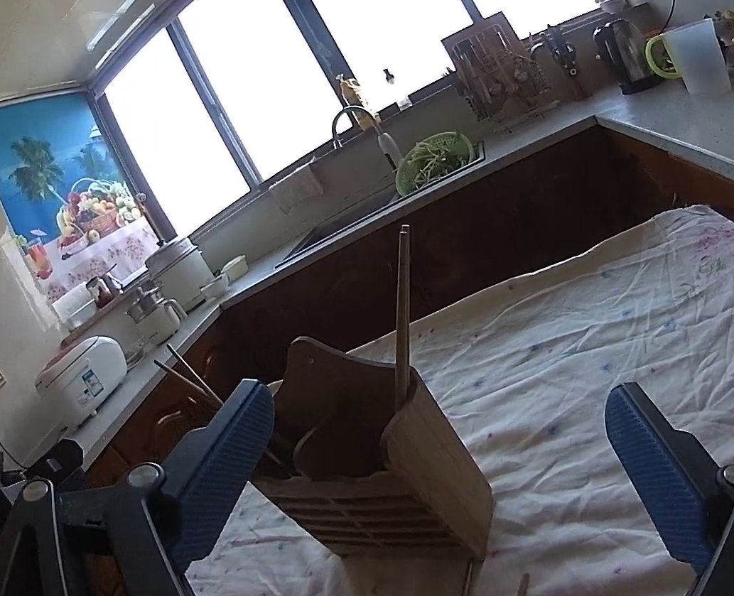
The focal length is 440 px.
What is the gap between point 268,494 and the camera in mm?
317

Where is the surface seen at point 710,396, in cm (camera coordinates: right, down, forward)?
(25.5, 8.2, 25.2)

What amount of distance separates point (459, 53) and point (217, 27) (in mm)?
1328

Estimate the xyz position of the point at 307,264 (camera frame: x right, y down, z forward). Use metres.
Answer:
(-0.198, -0.107, 1.435)

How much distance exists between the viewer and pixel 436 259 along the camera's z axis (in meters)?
1.333

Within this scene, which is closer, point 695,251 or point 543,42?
point 695,251

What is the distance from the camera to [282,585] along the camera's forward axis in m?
0.345

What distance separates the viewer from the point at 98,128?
6.883 feet

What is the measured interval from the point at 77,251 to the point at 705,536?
7.514ft

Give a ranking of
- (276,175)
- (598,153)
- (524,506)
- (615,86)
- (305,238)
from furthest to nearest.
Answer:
1. (276,175)
2. (305,238)
3. (615,86)
4. (598,153)
5. (524,506)

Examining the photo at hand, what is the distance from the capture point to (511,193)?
46.48 inches

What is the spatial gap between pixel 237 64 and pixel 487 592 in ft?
7.497

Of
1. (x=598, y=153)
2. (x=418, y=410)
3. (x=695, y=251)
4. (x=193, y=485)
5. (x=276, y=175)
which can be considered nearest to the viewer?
(x=193, y=485)

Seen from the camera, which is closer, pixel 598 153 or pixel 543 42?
pixel 598 153

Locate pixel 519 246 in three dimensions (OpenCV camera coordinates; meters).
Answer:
(0.456, -0.153, 1.250)

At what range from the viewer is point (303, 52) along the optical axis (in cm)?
182.4

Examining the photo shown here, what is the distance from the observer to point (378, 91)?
1748 millimetres

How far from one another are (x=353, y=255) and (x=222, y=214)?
1.118 metres

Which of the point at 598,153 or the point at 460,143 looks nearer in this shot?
the point at 598,153

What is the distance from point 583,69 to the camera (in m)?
1.272

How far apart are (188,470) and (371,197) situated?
5.712 ft

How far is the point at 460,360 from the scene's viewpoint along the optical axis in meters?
0.512

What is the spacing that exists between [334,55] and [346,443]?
6.282 feet
